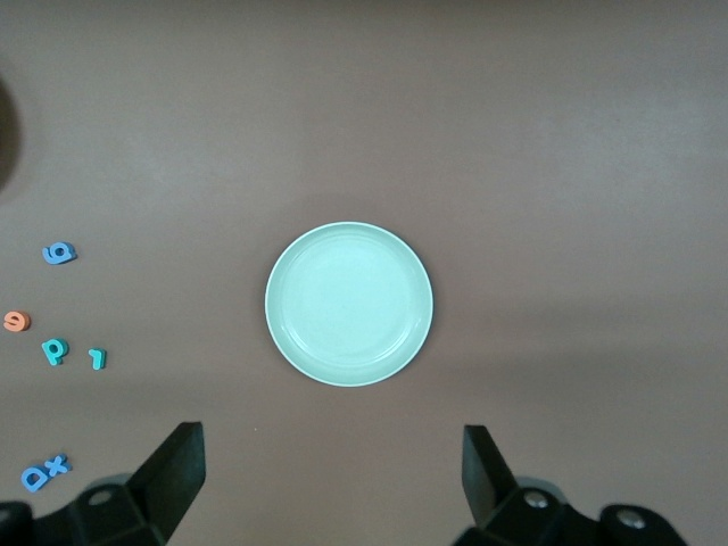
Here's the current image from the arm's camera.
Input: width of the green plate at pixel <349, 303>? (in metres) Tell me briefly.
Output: Edge to edge, the green plate at pixel <349, 303> spans 0.201 meters.
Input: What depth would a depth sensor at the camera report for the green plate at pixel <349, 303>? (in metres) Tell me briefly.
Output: In camera coordinates, the green plate at pixel <349, 303> has a depth of 0.541 meters.
